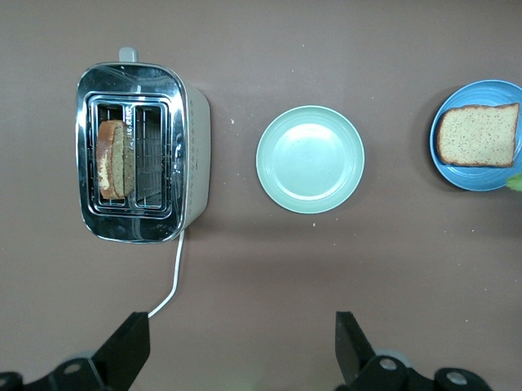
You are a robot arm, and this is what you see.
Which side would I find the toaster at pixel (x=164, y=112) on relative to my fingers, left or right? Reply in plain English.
I'd say left.
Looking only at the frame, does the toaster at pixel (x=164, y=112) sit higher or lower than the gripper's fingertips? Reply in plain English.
In the frame, the toaster at pixel (x=164, y=112) appears higher than the gripper's fingertips.
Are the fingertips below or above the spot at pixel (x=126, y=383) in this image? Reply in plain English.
In the image, the fingertips are above the spot at pixel (x=126, y=383).
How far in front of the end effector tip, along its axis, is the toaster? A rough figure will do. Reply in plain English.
0.27 meters in the pointing direction.
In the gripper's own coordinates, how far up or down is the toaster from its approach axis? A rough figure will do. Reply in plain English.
That's 0.16 meters up, gripper frame.
